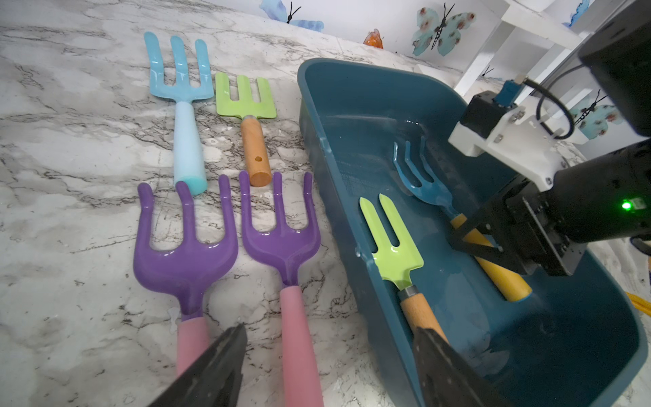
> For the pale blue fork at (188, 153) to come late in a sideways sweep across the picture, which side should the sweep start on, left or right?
right
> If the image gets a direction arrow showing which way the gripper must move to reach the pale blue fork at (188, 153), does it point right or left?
left
